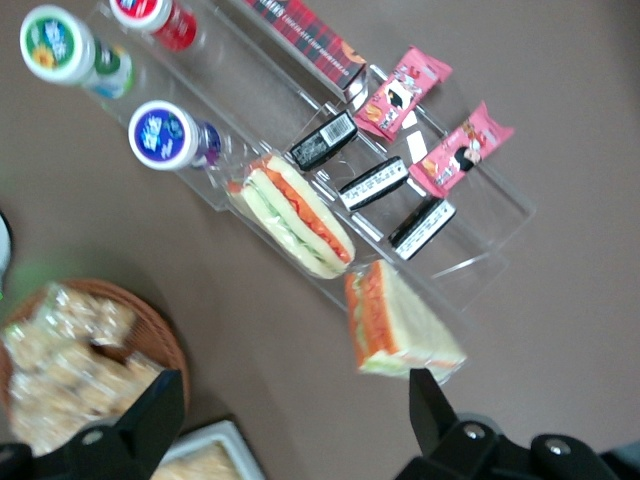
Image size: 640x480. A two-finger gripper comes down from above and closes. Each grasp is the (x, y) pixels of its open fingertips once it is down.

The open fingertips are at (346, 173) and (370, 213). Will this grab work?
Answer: No

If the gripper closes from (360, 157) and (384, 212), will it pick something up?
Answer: Yes

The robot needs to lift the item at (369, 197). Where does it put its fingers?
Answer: [[359, 165], [381, 207]]

